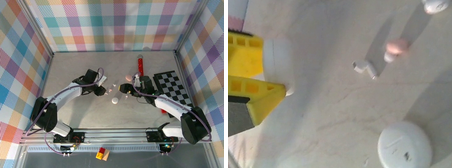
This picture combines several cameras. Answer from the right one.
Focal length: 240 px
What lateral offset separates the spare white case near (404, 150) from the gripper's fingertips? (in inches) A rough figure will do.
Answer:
I'd say 2 in to the right.
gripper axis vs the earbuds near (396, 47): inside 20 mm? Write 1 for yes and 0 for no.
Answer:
0
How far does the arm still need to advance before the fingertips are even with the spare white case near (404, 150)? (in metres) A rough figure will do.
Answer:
0.08 m from the fingertips.
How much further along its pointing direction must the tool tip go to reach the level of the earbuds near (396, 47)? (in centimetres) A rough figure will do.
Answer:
15 cm more.
